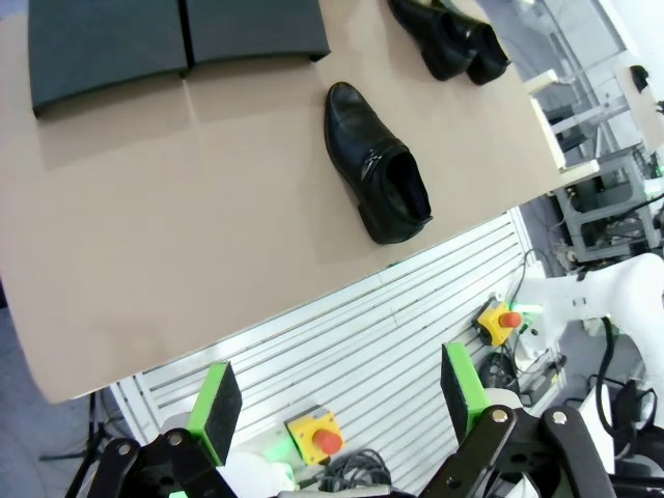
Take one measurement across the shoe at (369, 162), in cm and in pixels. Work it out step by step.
Physical size ~ 9.9 cm
Edge pixels: (344, 175), (404, 145)
Size in pixels = sqrt((404 - 344)**2 + (175 - 145)**2) = 67 px
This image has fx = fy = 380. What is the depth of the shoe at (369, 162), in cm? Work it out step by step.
Depth = focal length * physical size / size in pixels = 380 * 9.9 / 67 = 56.1 cm
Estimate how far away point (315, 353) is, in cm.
65.8
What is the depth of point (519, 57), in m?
2.610
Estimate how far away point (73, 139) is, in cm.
39.7
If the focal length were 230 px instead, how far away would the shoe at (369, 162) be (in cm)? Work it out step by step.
Depth = focal length * physical size / size in pixels = 230 * 9.9 / 67 = 34.0 cm
